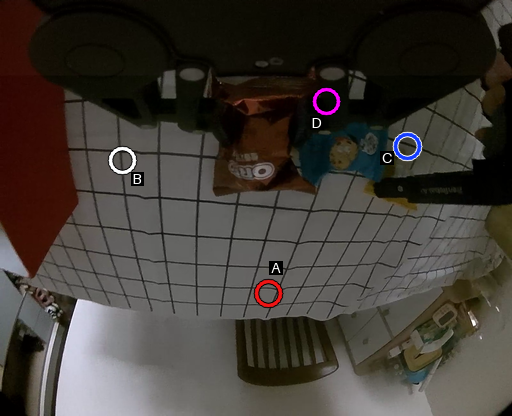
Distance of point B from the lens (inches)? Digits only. 7.4
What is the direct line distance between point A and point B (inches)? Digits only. 10.2
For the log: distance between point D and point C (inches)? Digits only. 8.0
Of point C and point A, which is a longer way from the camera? point A
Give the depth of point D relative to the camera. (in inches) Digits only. 2.8
